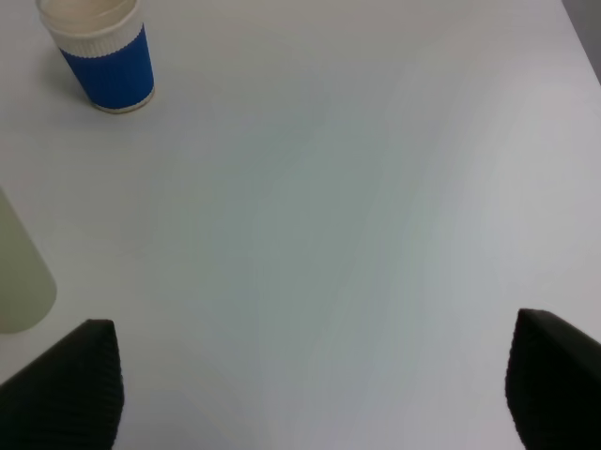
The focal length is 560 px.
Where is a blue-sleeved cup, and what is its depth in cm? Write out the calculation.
Pixel: (101, 51)
Opposite edges: (65, 59), (146, 44)
Size in pixels = √((146 - 65)² + (59 - 44)²) = 82 px
True size ≈ 6.2 cm
Distance from the camera = focal length × true size / size in pixels = 560 × 6.2 / 82 = 42.3 cm
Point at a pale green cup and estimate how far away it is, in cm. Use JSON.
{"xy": [18, 273], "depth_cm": 34.3}
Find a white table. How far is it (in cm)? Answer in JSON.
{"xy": [356, 207], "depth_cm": 42.4}
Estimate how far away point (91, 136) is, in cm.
47.5
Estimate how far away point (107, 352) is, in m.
0.110
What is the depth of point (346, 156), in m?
0.455
